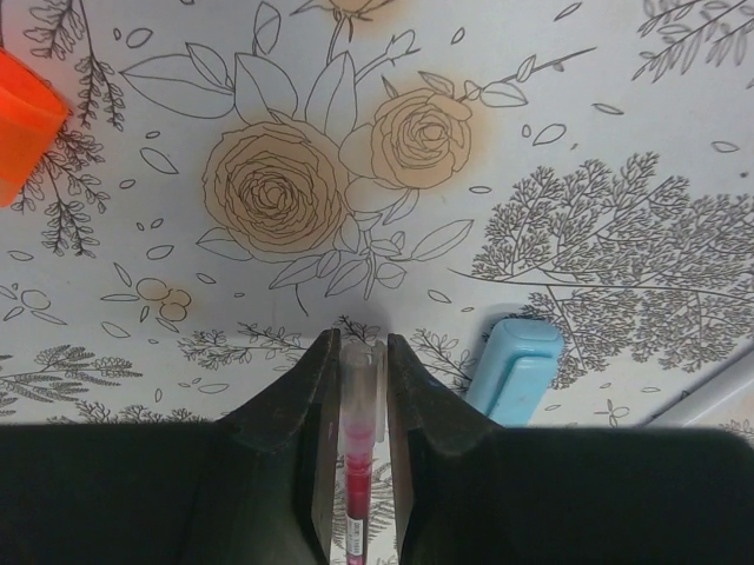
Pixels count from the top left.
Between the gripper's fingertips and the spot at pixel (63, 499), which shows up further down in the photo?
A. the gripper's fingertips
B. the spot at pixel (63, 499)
B.
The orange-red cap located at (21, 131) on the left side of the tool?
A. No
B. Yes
B.
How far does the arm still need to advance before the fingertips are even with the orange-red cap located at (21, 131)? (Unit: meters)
0.010 m.
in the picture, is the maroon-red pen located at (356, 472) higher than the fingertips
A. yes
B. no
B.
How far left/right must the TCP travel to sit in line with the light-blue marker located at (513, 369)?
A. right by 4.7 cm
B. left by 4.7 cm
A.
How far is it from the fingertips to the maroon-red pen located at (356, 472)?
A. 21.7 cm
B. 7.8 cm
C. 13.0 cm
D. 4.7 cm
D.
